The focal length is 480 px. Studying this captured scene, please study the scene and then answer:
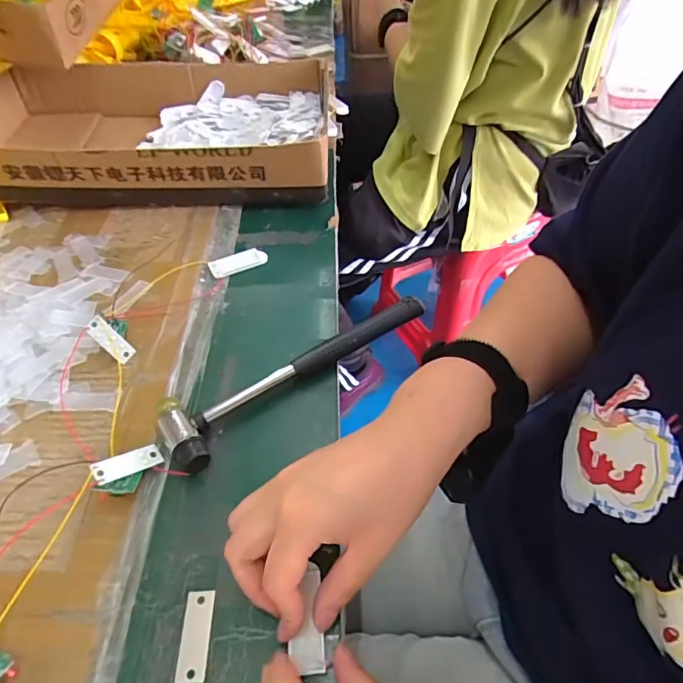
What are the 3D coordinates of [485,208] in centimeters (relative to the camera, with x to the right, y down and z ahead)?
(24.7, -22.8, 82.3)

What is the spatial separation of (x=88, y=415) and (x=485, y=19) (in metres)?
0.654

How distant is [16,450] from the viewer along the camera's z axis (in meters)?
0.349

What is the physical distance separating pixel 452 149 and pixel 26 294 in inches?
25.79

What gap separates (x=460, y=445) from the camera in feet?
0.900

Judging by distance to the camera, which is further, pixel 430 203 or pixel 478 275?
pixel 478 275

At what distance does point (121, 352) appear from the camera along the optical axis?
40.4 cm

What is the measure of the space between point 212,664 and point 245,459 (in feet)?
0.410

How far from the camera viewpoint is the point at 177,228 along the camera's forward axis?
20.68 inches

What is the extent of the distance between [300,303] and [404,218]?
1.436 ft

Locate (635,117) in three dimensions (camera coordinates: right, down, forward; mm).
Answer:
(775, -592, 1268)

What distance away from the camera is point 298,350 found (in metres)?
0.417

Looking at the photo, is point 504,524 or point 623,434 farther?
point 504,524

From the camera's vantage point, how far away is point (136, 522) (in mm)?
321

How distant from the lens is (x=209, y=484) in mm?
335

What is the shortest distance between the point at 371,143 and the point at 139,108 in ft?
1.806

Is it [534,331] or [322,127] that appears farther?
[322,127]

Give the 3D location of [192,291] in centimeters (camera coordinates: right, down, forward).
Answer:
(-14.3, -4.8, 46.0)

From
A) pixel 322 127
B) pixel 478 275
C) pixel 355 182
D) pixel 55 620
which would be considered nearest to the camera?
pixel 55 620

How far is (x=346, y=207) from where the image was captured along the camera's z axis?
0.839m

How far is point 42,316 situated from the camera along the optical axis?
0.415m

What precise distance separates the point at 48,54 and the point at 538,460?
67.0 cm

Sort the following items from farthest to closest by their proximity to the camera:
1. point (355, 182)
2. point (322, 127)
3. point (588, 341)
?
point (355, 182) → point (322, 127) → point (588, 341)
